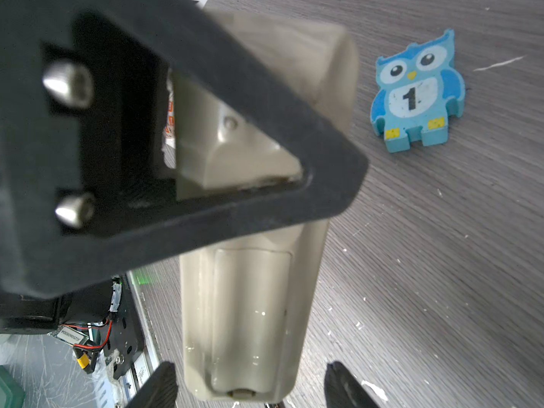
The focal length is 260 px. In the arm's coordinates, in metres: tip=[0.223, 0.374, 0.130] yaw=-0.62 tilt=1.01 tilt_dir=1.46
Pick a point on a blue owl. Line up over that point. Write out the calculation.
Blue owl: pixel (417, 100)
Going straight down, the gripper lands at: (248, 373)
Gap right in the picture ≈ 0.075 m
Gap up in the picture ≈ 0.150 m
Picture right, in the arm's axes = (cos(yaw), sin(yaw)) = (cos(-0.62), sin(-0.62)) = (0.814, -0.581)
Picture up, in the arm's axes = (-sin(yaw), cos(yaw)) = (0.581, 0.814)
Move = gap right * picture right + gap up * picture up = 0.075 * (0.814, -0.581) + 0.150 * (0.581, 0.814) = (0.148, 0.079) m
New position = tip + move = (0.223, 0.374) + (0.148, 0.079) = (0.371, 0.453) m
Length of the move = sqrt(0.148^2 + 0.079^2) = 0.168 m
Lined up before the move (within 0.02 m)? 0.168 >= 0.02, so no
